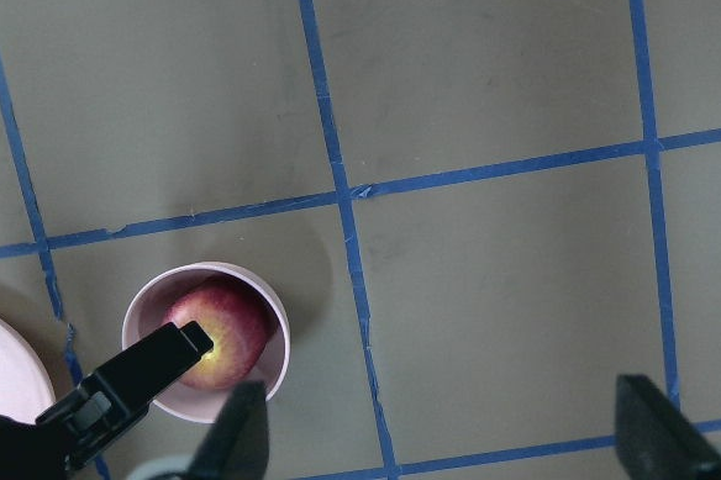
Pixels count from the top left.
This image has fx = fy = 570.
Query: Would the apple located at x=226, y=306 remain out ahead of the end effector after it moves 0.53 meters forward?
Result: no
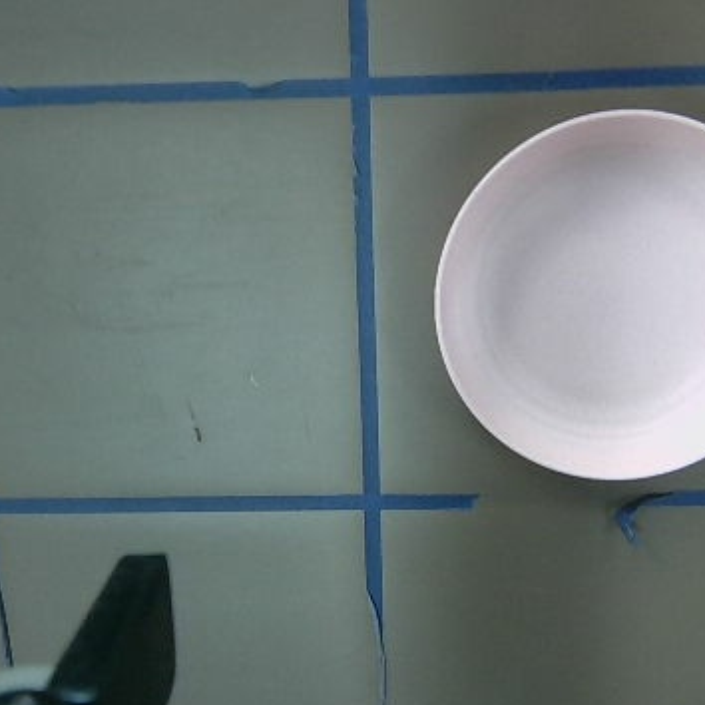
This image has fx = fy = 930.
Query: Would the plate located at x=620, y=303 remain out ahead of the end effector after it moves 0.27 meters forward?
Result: yes
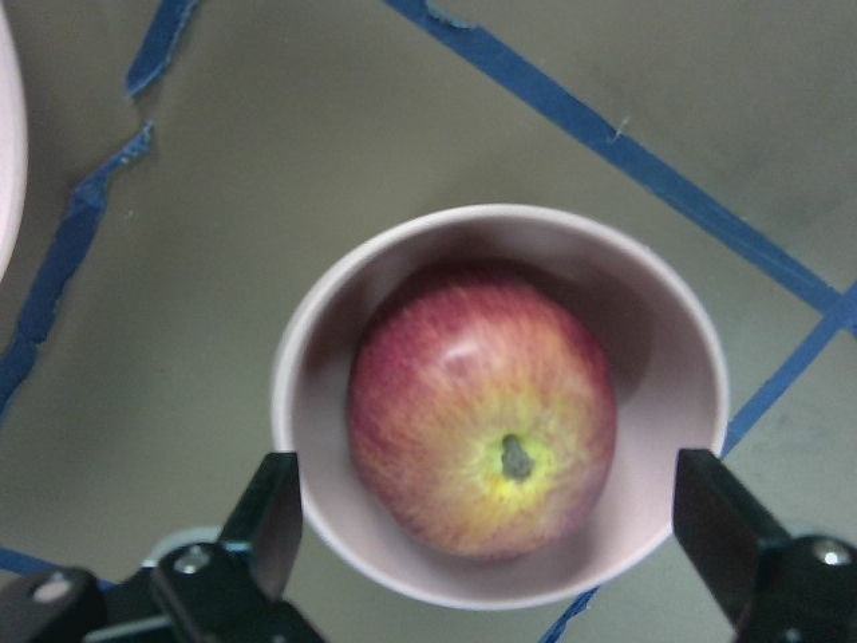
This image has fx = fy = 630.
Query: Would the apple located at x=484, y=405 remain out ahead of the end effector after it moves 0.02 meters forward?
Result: no
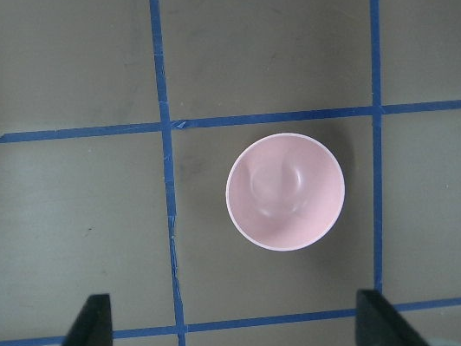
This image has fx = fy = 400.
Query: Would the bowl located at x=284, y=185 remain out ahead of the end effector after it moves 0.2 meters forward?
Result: yes
